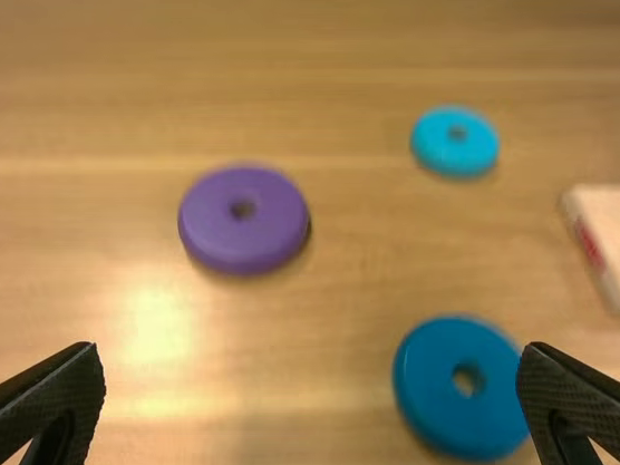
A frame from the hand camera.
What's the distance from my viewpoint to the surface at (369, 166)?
I'd estimate 31.1 centimeters.
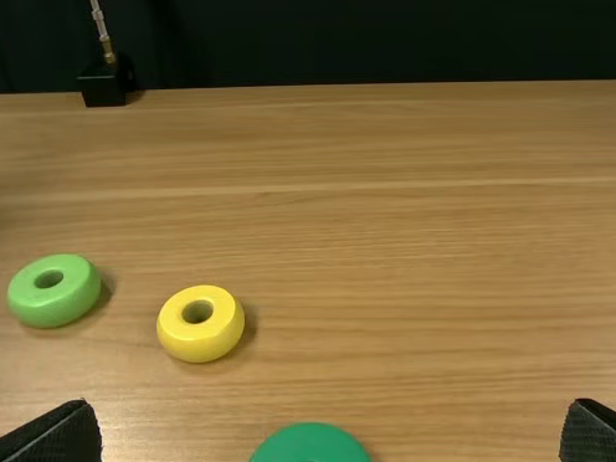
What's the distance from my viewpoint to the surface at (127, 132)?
I'd estimate 51.2 centimeters.
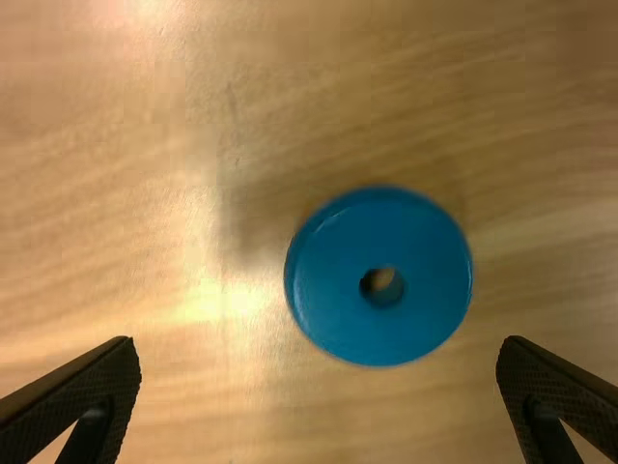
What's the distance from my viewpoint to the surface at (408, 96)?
I'd estimate 13.2 centimeters.
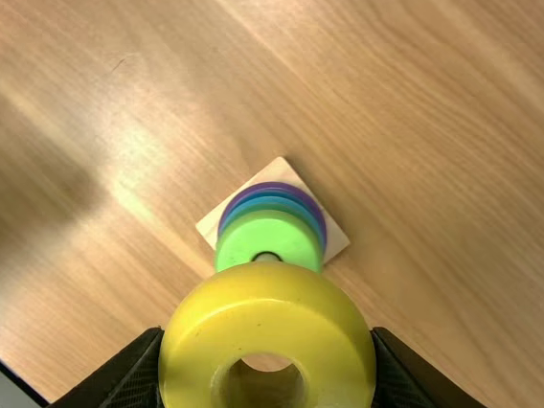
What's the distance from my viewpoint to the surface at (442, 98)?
I'd estimate 28.6 centimeters.
